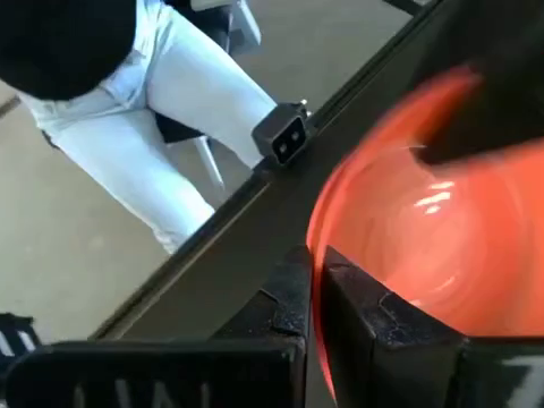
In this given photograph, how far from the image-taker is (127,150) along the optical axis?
2.120 feet

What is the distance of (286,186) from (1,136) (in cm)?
161.8

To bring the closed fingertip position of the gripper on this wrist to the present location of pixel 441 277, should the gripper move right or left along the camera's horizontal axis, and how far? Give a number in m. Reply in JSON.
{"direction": "right", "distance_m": 0.050}

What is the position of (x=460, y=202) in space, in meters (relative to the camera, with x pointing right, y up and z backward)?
(0.072, 0.001, -0.138)

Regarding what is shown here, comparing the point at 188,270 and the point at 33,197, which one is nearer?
the point at 188,270

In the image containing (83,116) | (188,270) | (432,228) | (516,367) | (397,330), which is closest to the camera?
(516,367)

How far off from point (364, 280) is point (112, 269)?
4.044ft

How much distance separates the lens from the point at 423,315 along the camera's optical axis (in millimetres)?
65

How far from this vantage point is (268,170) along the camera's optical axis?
38.9 centimetres

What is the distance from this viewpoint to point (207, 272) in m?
0.360

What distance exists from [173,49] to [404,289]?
0.592 meters

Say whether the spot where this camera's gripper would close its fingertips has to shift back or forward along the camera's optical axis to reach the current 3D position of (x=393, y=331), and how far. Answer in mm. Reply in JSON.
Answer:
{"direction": "back", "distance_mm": 49}

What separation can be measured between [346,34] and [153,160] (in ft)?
2.803

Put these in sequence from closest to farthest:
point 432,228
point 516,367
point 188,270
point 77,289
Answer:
point 516,367, point 432,228, point 188,270, point 77,289

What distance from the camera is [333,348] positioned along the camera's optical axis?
0.269 feet

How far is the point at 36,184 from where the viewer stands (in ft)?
4.540

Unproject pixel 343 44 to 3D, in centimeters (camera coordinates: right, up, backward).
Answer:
(23.5, 51.8, -118.8)

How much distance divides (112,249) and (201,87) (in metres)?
0.792

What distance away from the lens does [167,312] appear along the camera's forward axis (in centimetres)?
35.3

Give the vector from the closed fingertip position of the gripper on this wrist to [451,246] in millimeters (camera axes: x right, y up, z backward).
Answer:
(55, 2, -30)

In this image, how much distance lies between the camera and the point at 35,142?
1.472 meters

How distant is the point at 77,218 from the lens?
128.4 centimetres

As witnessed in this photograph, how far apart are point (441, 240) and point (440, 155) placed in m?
0.040

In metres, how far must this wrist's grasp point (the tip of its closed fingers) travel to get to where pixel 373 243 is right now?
0.030

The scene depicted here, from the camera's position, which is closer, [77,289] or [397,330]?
[397,330]

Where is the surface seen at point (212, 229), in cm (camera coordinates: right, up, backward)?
(-6.0, -2.6, -37.9)

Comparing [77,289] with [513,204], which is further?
[77,289]
